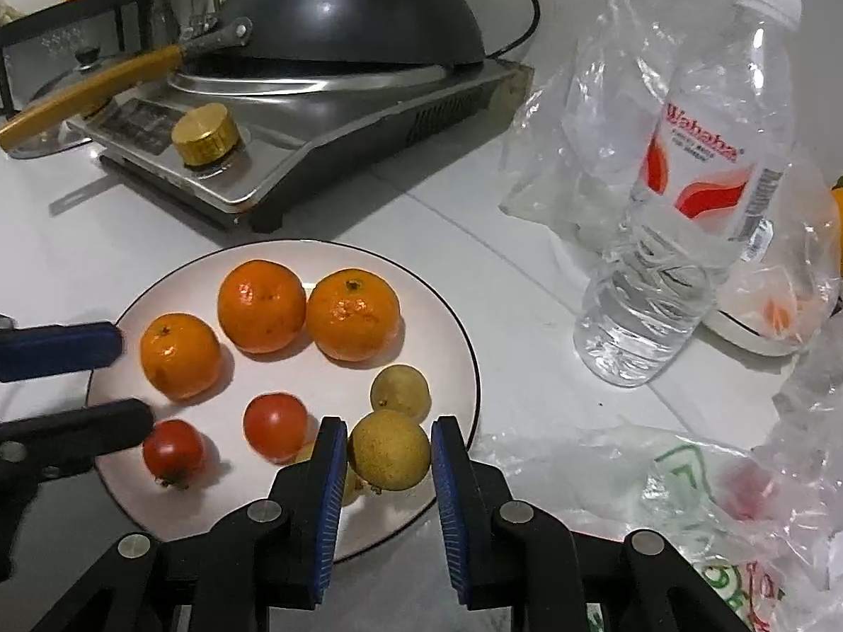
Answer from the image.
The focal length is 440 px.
Pulled directly away from the camera, would the orange at 352,306 lead the way ahead of the yellow fruit at 387,444? yes
Which statement about distance from the camera is true: the yellow fruit at 387,444 is nearer or the orange at 352,306 is nearer? the yellow fruit is nearer
